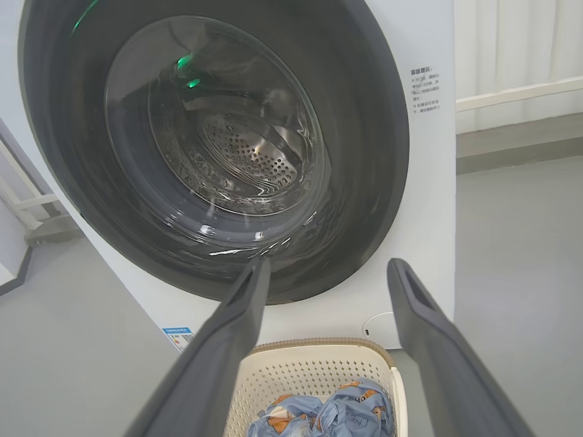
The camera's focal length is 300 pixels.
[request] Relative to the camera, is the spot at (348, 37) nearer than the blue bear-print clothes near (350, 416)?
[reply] yes
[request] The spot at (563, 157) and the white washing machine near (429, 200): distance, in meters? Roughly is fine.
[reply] approximately 1.02 m
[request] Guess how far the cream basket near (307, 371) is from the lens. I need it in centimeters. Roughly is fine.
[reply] approximately 52 cm
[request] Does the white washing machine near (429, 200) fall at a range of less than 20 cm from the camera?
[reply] no
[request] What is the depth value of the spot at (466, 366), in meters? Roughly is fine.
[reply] approximately 0.06 m
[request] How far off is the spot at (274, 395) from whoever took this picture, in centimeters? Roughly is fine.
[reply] approximately 54 cm
